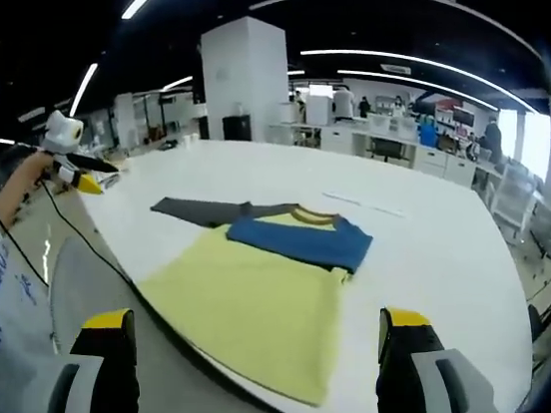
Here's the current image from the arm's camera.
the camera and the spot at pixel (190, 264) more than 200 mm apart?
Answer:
Yep.
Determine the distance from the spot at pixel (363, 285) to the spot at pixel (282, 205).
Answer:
33.4 cm.
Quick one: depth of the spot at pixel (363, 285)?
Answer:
33.9 cm.
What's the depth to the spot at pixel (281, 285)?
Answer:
34.7 cm.
